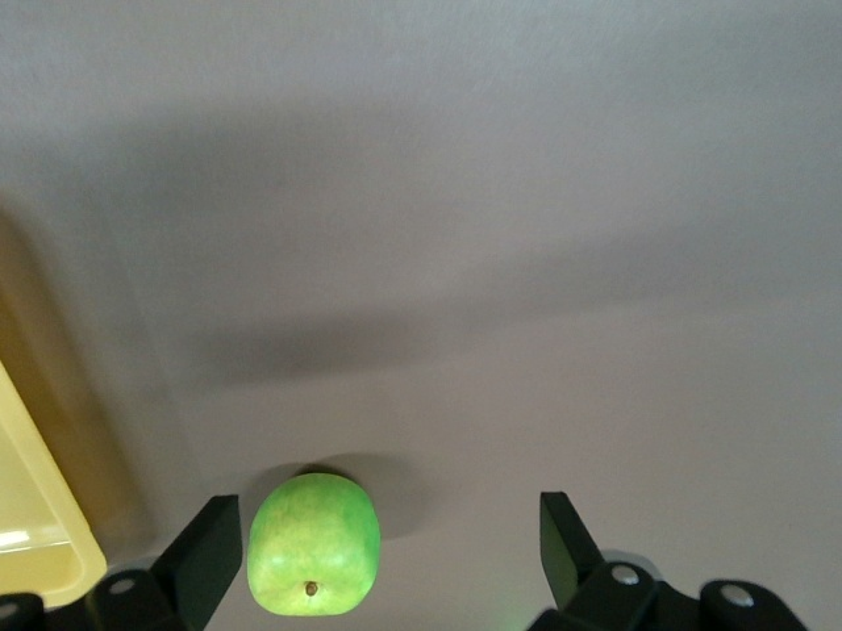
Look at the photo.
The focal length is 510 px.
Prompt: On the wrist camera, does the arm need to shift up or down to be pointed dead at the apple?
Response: Down.

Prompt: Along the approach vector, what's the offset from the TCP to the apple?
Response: 10.5 centimeters.

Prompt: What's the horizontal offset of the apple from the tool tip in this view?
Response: 4.8 centimeters to the left.

